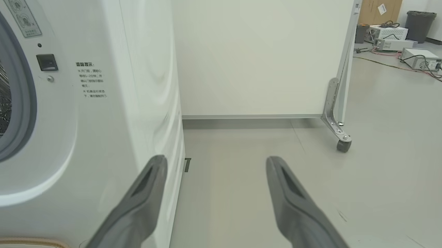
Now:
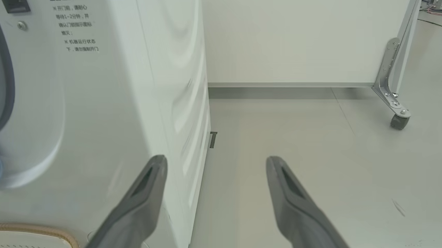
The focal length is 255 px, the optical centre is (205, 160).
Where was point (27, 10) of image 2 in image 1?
[56, 69]
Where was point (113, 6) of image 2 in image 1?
[118, 70]
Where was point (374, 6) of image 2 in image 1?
[316, 54]
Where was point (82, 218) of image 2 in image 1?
[77, 229]
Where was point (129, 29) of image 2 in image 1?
[127, 83]
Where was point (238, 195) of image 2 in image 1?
[210, 211]
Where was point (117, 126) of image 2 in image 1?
[115, 149]
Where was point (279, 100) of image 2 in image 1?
[245, 129]
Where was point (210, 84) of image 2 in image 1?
[183, 117]
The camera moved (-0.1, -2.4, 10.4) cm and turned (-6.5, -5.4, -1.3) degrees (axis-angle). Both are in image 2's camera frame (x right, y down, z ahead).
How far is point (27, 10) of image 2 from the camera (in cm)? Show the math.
Same point in image 1: (56, 69)
Lens distortion: small
With the camera's turn undone = (56, 69) rotated by (6.5, 5.4, 1.3) degrees = (83, 37)
Parallax in x = 83 - 27 = 56 px
Pixels from centre = 83 - 205 = -122 px
Depth = (focal length · move right - pixels from centre · move ahead) / parallax = (255 · (-0.1) - (-122) · 10.4) / 56 = (-25.5 - (-1268.8)) / 56 = 1243.3 / 56 = 22.2 cm
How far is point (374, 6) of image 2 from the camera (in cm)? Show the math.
Same point in image 1: (316, 54)
Lens distortion: too large to triangulate
Depth ≈ 75.8 cm
